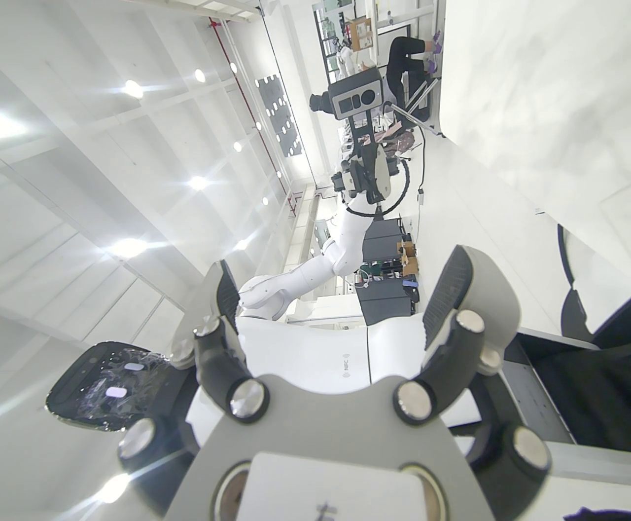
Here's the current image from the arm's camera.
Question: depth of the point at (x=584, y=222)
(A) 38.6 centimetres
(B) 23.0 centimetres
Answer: (B)

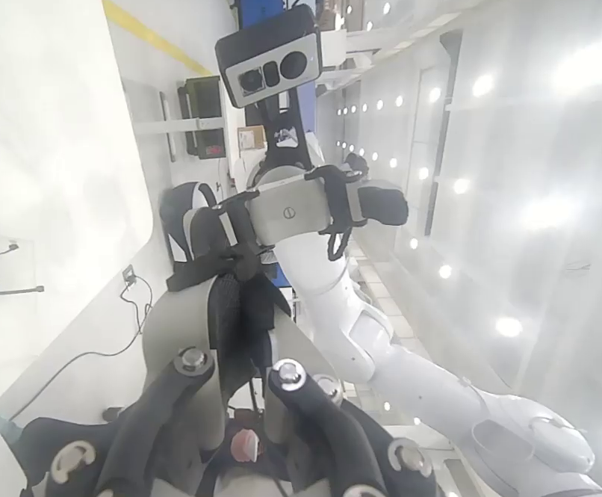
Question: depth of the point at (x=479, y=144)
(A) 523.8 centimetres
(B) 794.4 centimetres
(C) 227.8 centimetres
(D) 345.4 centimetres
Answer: (A)

